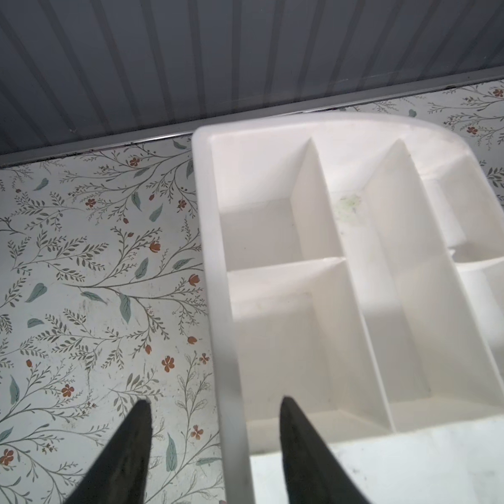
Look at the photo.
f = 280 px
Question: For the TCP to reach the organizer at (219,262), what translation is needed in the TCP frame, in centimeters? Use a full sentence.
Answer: In the tool frame, the organizer at (219,262) is offset from the fingertips by 0.3 centimeters to the right, 2.8 centimeters up and 4.5 centimeters forward.

